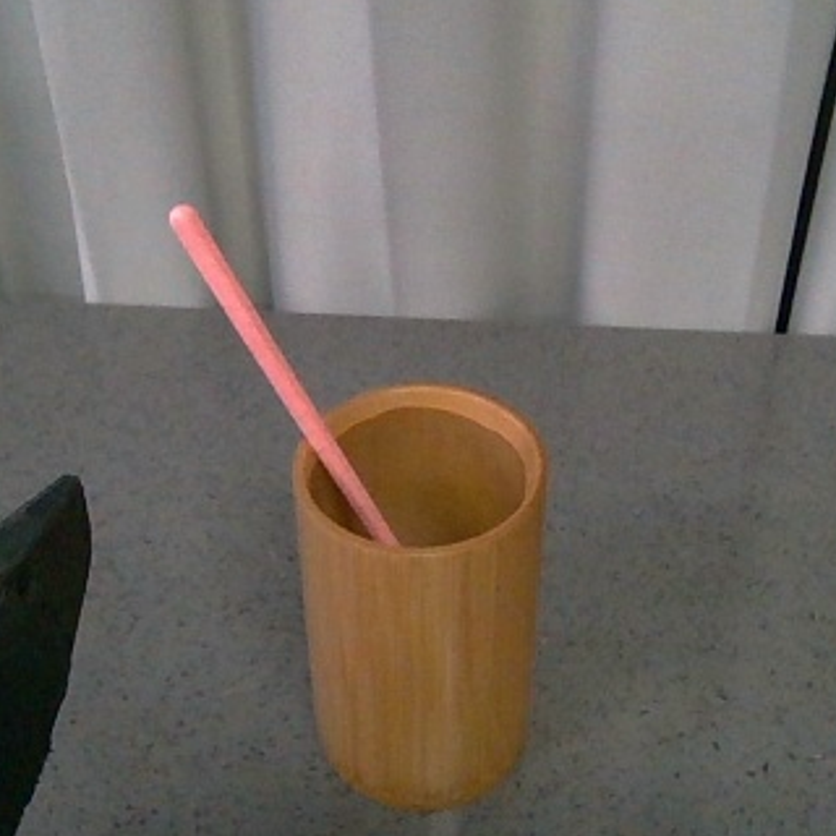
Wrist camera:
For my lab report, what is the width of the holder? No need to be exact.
7 centimeters
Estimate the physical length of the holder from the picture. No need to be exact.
15 centimeters
